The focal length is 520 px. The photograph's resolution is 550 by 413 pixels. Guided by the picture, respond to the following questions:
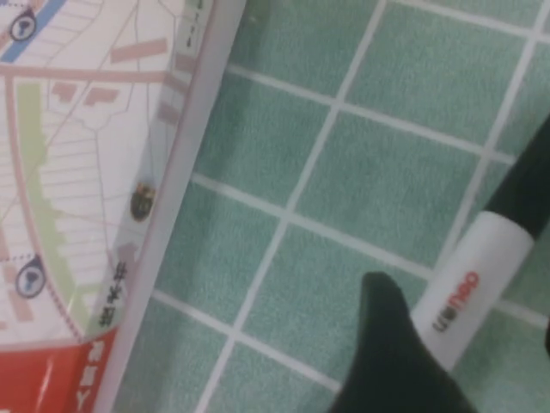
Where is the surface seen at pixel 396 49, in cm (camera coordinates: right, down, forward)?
(4.5, -5.8, 18.0)

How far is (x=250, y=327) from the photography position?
16.9 centimetres

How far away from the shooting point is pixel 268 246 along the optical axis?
0.572 ft

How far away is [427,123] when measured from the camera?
0.564 feet

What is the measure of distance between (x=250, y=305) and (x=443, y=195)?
0.07 metres

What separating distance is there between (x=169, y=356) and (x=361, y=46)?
0.12 metres

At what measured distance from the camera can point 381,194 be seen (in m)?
0.17

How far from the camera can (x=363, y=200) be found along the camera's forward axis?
0.17 meters

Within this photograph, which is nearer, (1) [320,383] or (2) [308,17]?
(1) [320,383]

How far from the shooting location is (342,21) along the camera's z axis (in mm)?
187

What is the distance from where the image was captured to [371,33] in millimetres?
184

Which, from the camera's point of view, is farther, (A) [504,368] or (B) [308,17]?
(B) [308,17]

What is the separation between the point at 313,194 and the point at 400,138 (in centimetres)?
3.4

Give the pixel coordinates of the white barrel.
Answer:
(468, 288)

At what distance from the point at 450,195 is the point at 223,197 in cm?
7.6

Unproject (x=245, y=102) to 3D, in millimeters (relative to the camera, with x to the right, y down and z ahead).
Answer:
(-8, -42, 188)

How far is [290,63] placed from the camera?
0.616 feet
